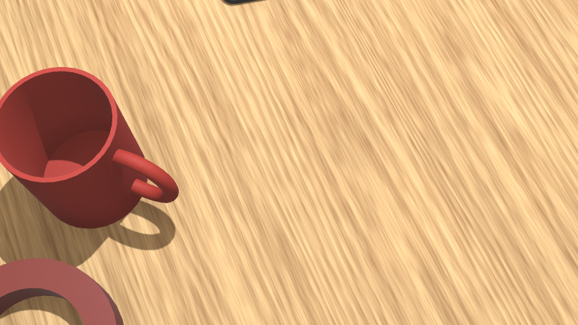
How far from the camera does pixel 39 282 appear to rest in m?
0.471

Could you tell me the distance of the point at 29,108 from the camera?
1.546 feet

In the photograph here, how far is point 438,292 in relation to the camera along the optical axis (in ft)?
1.598

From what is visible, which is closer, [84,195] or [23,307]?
[84,195]

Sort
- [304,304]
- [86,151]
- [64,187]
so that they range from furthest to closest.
[86,151], [304,304], [64,187]

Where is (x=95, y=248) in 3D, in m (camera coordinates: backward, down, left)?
(-0.503, 0.059, 0.133)

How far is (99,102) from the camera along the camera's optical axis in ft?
1.584

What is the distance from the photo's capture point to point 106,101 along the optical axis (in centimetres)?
47.1

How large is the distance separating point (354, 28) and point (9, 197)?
284mm

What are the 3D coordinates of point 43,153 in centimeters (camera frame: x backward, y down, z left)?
(-51.3, -0.7, 17.2)

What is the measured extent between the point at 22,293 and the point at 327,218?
0.208 metres

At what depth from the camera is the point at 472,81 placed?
54.6cm

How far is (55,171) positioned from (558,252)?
1.161ft

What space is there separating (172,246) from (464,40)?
0.267 m

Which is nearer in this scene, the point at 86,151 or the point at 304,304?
the point at 304,304

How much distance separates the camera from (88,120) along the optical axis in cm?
51.6

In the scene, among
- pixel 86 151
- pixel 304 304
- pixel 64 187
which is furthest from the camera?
pixel 86 151

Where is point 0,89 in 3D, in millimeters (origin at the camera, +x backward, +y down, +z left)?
(-551, -55, 217)

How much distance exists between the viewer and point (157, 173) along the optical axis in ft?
1.456

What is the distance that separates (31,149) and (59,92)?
4.8cm

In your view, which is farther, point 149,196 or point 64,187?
point 149,196

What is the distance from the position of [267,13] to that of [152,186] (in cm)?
17.2

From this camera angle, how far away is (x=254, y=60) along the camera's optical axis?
1.825ft
